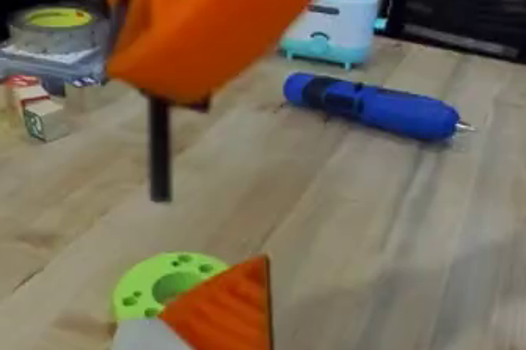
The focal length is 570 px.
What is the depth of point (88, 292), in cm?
40.9
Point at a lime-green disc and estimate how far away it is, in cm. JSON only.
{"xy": [170, 273], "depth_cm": 40.3}
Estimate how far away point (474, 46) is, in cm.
168.1
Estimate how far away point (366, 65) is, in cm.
82.9
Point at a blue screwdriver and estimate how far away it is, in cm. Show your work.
Location: (407, 113)
Edges: (284, 83), (470, 129)
Apparent size = √((470 - 284)² + (129 - 83)²) = 192 px
Actual size ≈ 22.6 cm
Depth = focal length × actual size / apparent size = 570 × 22.6 / 192 = 67.1 cm
